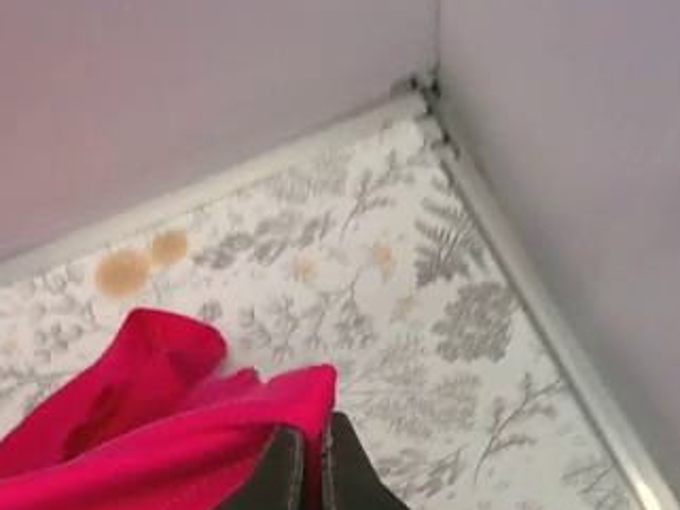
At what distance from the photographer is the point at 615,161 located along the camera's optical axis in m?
0.460

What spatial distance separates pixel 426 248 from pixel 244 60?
18.3 cm

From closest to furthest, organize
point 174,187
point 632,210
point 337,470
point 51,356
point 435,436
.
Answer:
point 337,470 < point 632,210 < point 435,436 < point 51,356 < point 174,187

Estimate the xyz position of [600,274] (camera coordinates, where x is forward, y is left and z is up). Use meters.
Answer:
(0.525, -0.163, -0.013)

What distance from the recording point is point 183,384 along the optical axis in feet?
1.839

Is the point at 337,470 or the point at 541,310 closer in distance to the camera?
the point at 337,470

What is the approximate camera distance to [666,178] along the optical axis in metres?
0.417

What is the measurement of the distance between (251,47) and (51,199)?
0.611 ft

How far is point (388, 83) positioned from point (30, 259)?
0.310 meters

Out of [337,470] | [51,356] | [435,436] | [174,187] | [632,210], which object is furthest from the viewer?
[174,187]

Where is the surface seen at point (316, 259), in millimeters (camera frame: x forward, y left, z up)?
(609, 17, -4)

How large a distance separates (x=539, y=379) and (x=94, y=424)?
300 mm

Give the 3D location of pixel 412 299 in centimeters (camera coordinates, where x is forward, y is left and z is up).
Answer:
(58.7, -5.0, -3.2)

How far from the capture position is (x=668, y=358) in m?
0.478

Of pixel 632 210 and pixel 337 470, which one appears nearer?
pixel 337 470

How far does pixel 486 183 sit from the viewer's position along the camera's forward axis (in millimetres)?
638

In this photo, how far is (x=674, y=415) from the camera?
49.4 cm

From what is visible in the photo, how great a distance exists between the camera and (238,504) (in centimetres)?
9.8

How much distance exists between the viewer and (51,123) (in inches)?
22.00

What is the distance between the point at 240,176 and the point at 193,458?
503mm

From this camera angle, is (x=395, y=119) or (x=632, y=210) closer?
(x=632, y=210)

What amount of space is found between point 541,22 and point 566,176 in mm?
96

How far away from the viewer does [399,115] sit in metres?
0.666
